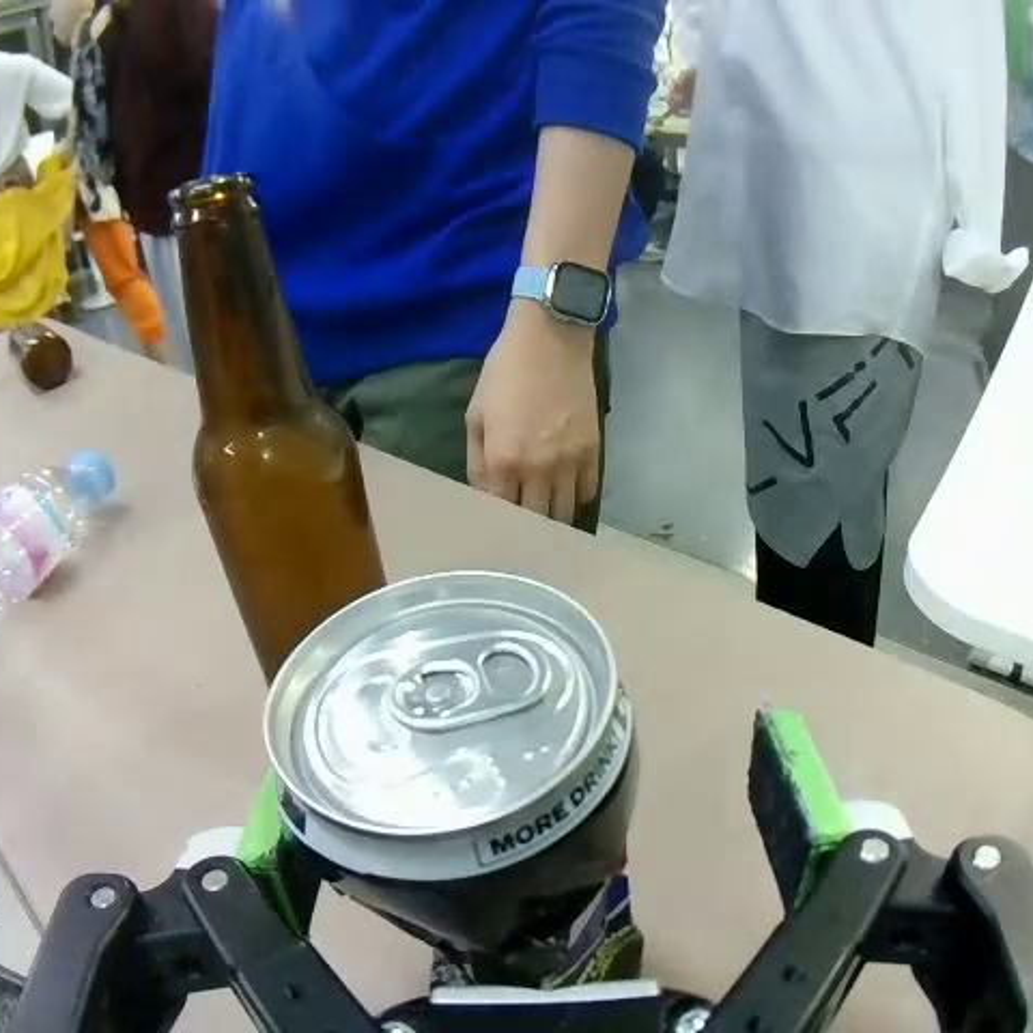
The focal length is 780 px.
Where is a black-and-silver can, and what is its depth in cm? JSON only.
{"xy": [448, 722], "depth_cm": 11.3}
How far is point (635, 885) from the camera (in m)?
0.22
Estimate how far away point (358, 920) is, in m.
0.22
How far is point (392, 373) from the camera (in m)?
0.59
